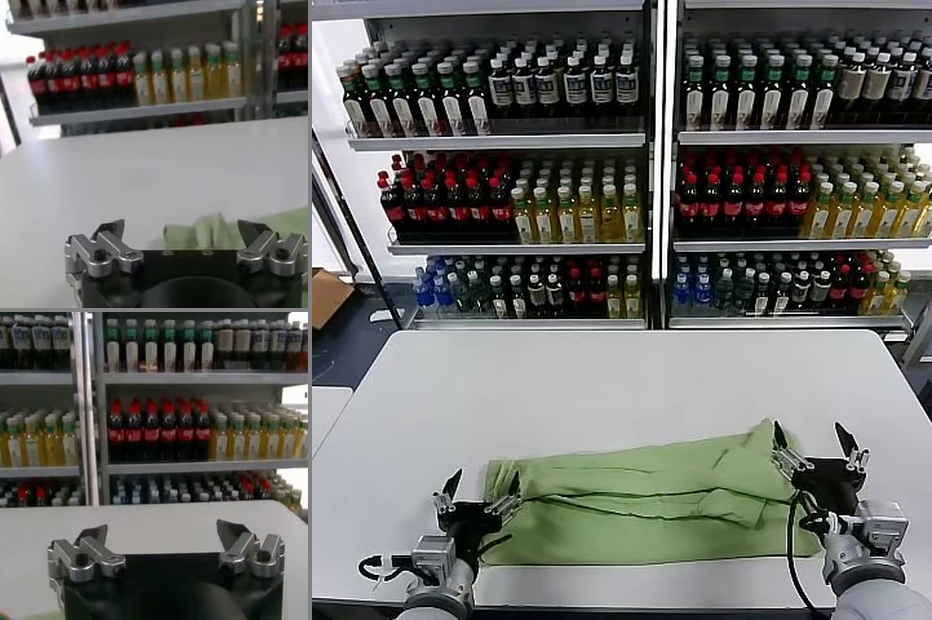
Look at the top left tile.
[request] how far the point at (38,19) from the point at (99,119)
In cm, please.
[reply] ~42.6 cm
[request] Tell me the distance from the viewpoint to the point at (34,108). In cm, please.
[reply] It's roughly 118.8 cm from the lens.
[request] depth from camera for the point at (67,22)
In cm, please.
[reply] Estimated at 103.9 cm.
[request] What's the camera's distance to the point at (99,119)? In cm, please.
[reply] 115.4 cm, roughly.
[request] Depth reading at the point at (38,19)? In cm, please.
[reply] Its depth is about 105.1 cm.
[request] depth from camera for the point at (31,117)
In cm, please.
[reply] It's 116.9 cm away.
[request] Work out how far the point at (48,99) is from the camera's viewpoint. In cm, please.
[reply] It's about 115.7 cm away.
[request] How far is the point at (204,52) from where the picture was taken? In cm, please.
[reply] Close to 111.6 cm.
